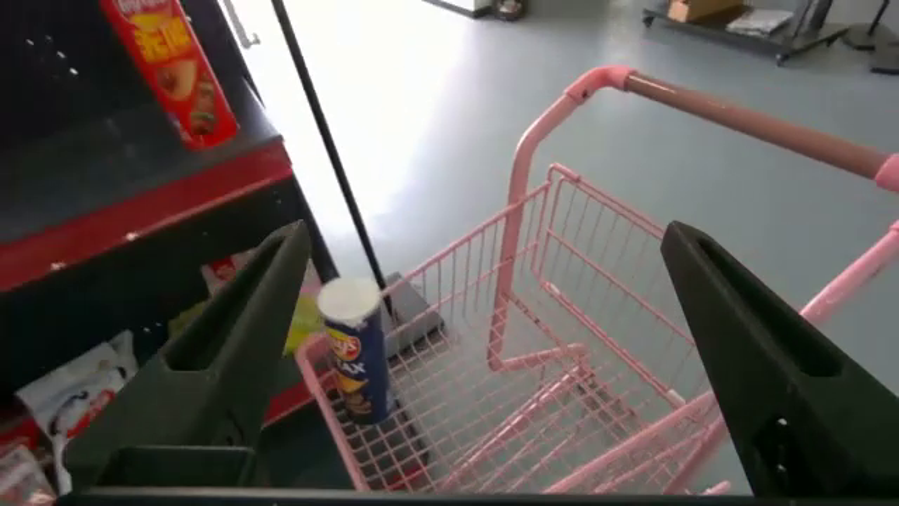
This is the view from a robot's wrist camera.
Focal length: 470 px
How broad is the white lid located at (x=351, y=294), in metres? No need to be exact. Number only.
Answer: 0.07
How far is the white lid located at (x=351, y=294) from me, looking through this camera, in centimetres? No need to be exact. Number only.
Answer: 50
